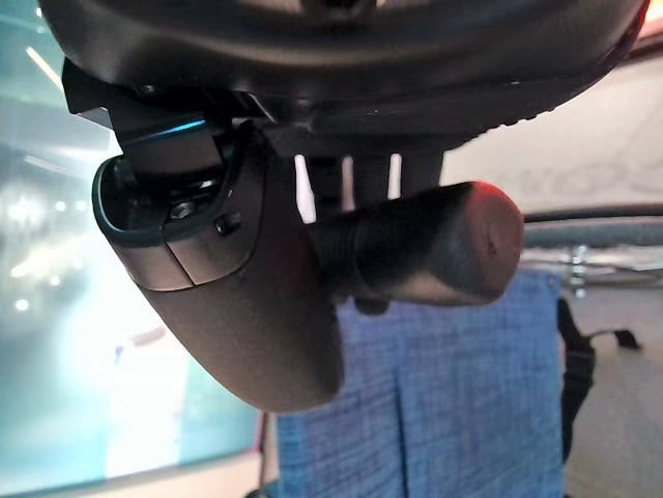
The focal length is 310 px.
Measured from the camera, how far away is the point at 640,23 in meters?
0.051

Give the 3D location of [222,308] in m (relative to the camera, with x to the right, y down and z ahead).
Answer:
(-0.023, 0.011, 0.066)

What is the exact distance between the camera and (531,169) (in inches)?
29.45

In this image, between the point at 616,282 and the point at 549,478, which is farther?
the point at 616,282

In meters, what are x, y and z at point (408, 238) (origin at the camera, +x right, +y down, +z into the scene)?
(0.021, -0.006, 0.084)

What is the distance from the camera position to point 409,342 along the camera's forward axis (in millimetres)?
238

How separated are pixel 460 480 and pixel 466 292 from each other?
0.795ft

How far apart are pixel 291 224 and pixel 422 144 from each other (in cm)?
4.4

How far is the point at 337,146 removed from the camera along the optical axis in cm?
8.8

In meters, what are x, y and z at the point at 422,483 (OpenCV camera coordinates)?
(0.065, 0.160, 0.221)

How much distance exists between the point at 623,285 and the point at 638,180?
7.79 inches

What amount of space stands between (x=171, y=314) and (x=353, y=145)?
0.063 m

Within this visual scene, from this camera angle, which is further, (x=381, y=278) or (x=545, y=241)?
(x=545, y=241)

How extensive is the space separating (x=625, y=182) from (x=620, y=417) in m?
0.443

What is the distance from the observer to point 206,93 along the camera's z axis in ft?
0.177

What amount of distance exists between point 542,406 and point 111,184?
425 millimetres

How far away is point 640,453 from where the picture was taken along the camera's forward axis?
0.541 meters

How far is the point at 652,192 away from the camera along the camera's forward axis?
0.553 m

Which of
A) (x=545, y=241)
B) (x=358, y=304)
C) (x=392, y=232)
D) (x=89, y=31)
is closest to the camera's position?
(x=89, y=31)

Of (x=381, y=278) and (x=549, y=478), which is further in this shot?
(x=549, y=478)

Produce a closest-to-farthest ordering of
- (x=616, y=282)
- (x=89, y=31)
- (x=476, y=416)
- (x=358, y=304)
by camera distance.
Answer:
(x=89, y=31) < (x=358, y=304) < (x=476, y=416) < (x=616, y=282)

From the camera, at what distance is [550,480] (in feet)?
1.079

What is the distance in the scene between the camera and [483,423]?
271 mm
